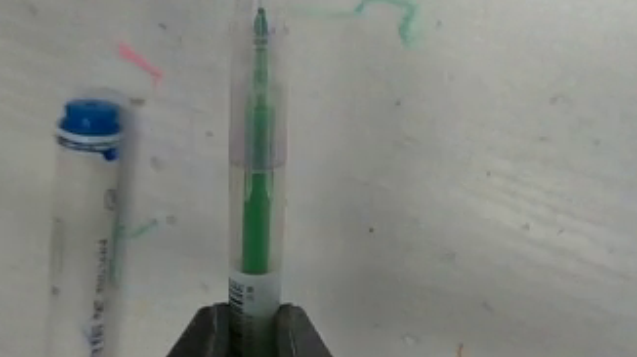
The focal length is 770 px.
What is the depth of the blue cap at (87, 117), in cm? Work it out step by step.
True size ≈ 1.4 cm
Edge pixels: (63, 117), (120, 117)
Apparent size = 120 - 63 = 57 px
Depth = focal length × true size / apparent size = 770 × 1.4 / 57 = 18.9 cm
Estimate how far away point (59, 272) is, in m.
0.208
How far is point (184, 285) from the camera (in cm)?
20.6
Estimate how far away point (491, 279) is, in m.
0.197
